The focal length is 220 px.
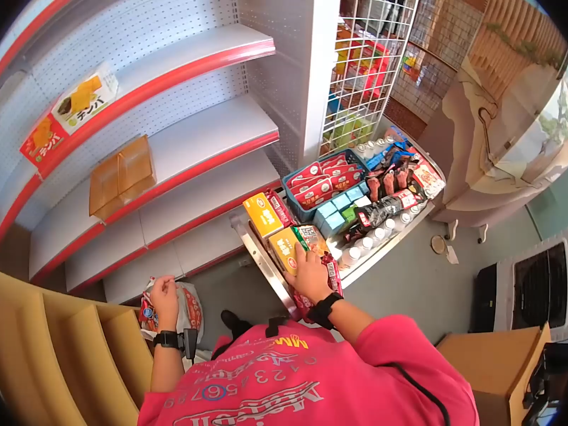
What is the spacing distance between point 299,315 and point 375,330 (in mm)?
246

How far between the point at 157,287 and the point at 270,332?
0.844ft

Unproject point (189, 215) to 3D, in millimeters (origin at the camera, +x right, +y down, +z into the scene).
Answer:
(-478, 11, 1031)

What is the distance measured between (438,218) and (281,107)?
1.321 meters

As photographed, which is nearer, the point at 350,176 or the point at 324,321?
the point at 324,321

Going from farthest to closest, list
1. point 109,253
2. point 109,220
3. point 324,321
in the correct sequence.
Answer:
point 109,253 → point 109,220 → point 324,321

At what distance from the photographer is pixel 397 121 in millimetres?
1726

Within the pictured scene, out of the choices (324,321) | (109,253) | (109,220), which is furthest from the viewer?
(109,253)

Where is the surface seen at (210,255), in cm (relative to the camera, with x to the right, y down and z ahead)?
(-42.6, 24.2, 119.4)

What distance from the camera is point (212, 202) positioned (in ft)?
3.552

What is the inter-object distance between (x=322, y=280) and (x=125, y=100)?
1.945ft

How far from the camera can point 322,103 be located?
55.2 cm

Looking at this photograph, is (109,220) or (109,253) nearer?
(109,220)

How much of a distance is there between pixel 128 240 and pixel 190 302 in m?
0.510

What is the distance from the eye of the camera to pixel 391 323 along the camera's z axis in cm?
31.3

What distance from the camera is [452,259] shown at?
4.217 feet

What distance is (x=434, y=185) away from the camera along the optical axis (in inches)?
25.89

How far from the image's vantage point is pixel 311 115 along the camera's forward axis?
0.577 metres

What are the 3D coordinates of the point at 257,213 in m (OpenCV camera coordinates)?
(-0.072, 0.000, 0.596)

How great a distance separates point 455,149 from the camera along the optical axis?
120.6 cm

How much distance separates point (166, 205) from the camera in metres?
0.941

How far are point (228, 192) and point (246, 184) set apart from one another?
0.101m
